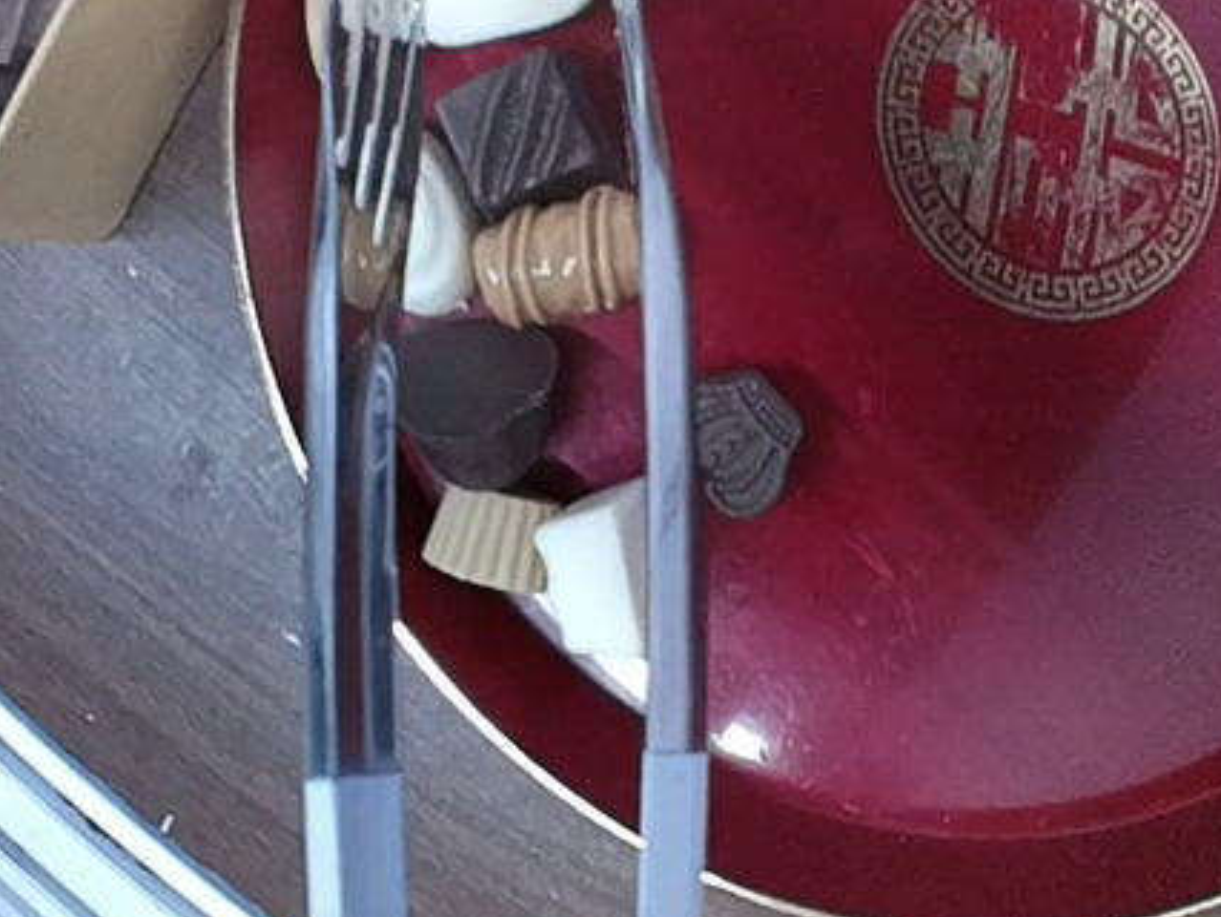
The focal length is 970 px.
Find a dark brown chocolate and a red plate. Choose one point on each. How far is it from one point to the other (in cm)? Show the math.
Dark brown chocolate: at (525, 133), depth ≈ 15.9 cm
Red plate: at (1030, 90), depth ≈ 14.9 cm
Offset across the image ≈ 9.3 cm
Depth offset = 15.9 − 14.9 = 1.0 cm
Straight-line distance = √(offset across the image² + depth offset²) = √(9.3² + 1.0²) = 9.4 cm
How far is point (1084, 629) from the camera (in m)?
0.163
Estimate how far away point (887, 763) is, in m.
0.178
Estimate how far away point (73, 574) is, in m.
0.221
